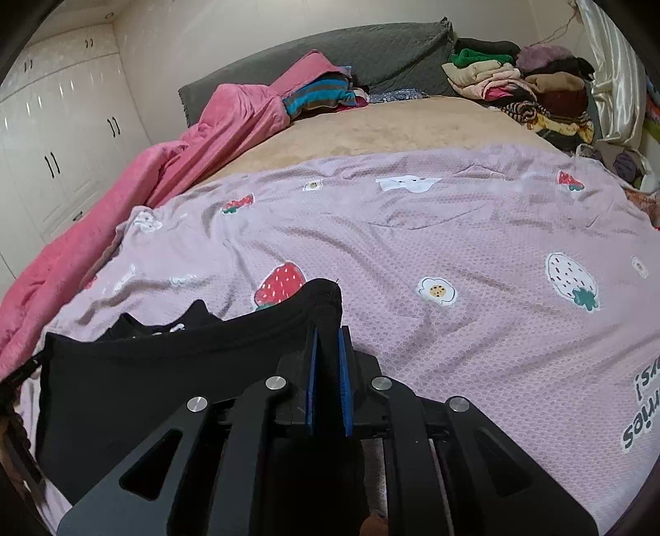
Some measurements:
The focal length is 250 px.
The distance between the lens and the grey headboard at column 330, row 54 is 1254 millimeters.
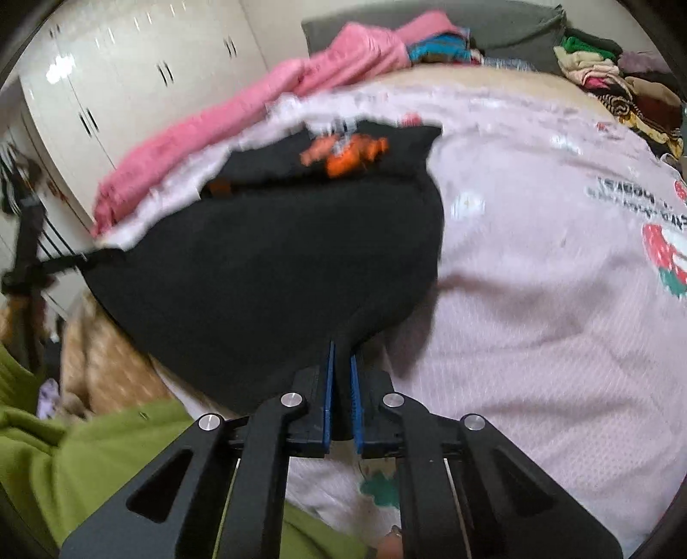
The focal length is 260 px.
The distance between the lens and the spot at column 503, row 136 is 305 millimeters.
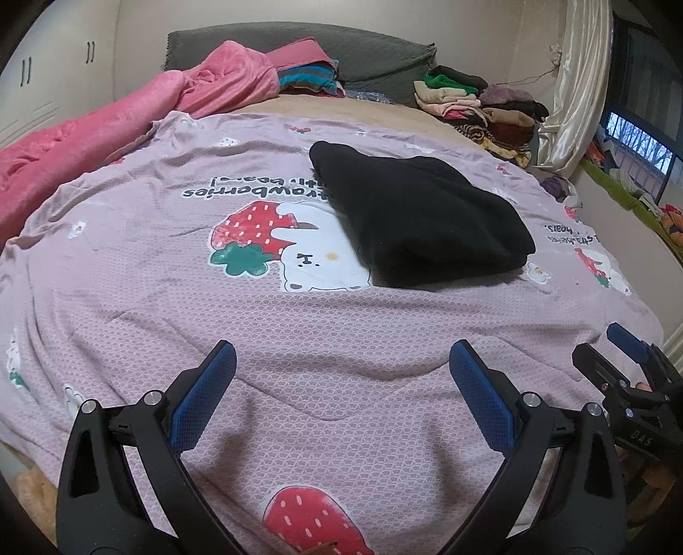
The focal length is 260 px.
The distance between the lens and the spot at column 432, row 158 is 349 millimeters.
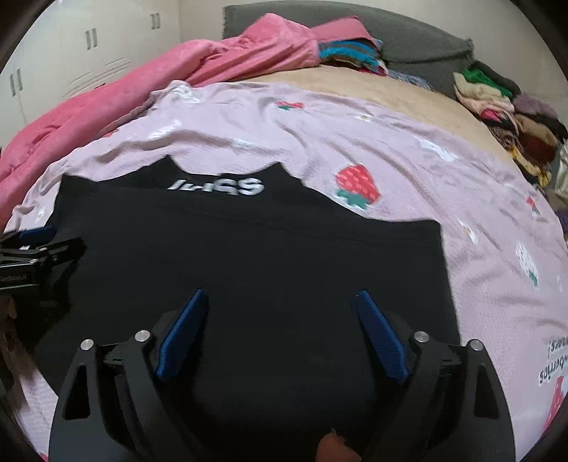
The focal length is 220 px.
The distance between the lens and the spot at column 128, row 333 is 99 millimeters.
